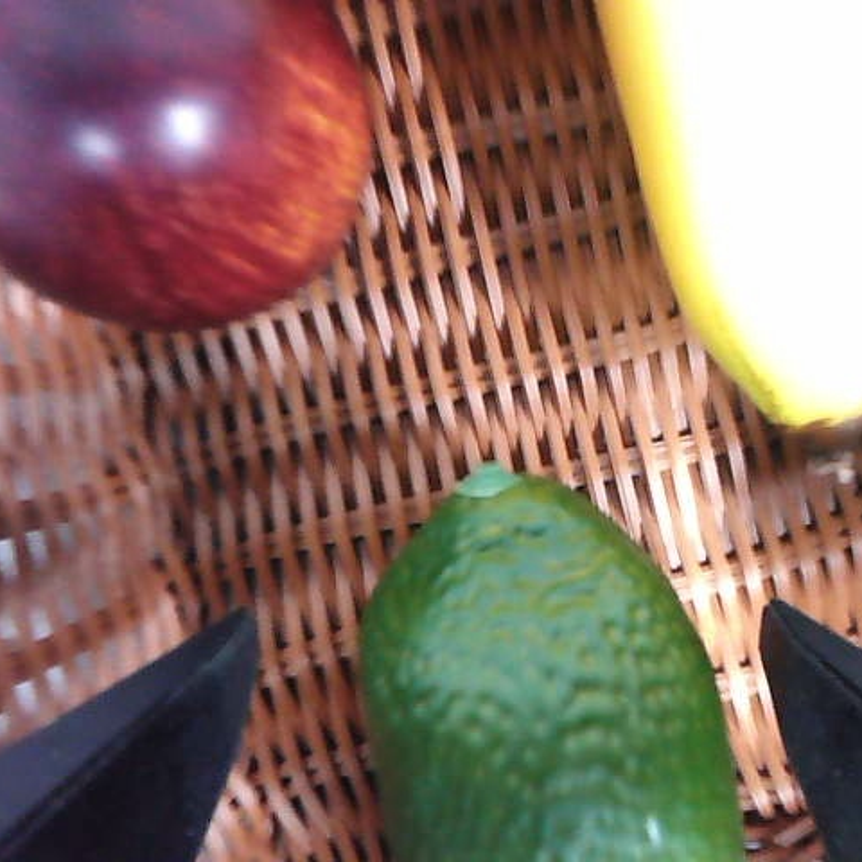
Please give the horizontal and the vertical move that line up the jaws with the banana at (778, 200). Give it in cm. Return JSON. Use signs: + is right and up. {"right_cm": 3.7, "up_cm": 6.1}
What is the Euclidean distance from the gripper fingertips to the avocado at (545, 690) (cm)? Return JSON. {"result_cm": 2.1}
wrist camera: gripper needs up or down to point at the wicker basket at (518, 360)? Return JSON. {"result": "up"}
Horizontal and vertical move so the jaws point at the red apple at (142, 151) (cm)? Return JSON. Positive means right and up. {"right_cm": -4.6, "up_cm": 6.8}
